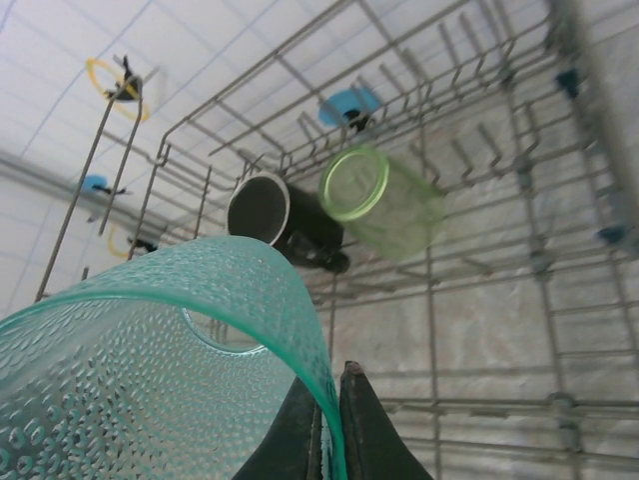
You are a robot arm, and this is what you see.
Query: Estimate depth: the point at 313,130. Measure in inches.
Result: About 22.3 inches from the camera.
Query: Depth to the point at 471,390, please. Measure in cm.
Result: I'd say 31.6 centimeters.
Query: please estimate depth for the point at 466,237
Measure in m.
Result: 0.366 meters from the camera.
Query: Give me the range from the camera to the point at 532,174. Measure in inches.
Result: It's about 13.4 inches away.
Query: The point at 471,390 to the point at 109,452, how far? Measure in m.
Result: About 0.282 meters.
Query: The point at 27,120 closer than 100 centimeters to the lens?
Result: yep
